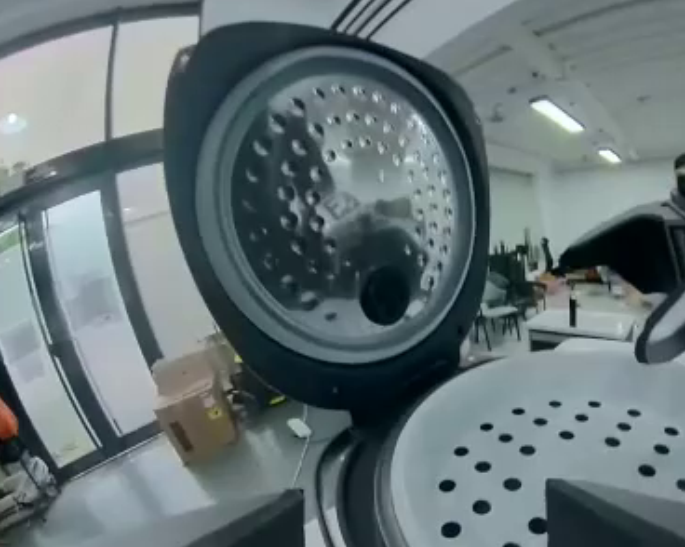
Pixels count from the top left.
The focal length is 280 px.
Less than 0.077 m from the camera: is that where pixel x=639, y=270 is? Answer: nope
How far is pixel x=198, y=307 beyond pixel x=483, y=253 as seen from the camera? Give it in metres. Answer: Roughly 2.486 m.
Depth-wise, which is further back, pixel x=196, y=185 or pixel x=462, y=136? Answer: Pixel x=462, y=136, it's more distant.
